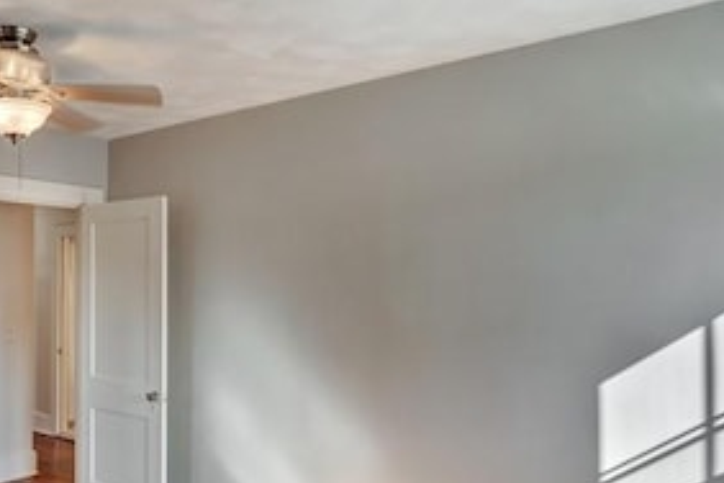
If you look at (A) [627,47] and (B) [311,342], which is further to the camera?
(B) [311,342]

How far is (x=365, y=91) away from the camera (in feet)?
11.1

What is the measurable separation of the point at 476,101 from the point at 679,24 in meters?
0.72

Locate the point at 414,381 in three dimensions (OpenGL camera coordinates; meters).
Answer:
(0.21, -0.66, -3.15)

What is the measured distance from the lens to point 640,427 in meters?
2.73

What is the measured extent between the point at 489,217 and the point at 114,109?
2009 mm

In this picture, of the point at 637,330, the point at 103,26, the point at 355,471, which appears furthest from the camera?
the point at 355,471

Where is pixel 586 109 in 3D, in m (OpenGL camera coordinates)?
(0.80, 0.49, -2.90)

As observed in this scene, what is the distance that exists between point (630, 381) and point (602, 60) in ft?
4.00

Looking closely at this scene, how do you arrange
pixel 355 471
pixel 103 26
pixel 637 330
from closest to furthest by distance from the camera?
1. pixel 103 26
2. pixel 637 330
3. pixel 355 471

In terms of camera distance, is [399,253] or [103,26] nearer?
[103,26]

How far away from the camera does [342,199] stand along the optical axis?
3.40m

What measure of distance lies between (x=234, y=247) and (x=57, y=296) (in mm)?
2982

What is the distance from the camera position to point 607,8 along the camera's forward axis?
8.85 ft

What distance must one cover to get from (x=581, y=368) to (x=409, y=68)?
4.86 feet

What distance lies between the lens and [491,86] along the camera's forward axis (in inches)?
121

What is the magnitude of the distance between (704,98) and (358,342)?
5.37 feet

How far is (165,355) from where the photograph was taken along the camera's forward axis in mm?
3620

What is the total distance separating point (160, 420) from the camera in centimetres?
356

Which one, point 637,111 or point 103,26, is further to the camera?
point 637,111

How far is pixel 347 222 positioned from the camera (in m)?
3.38

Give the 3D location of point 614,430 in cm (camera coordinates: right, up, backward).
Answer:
(90, -73, -277)

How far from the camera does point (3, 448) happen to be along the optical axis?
4.39m
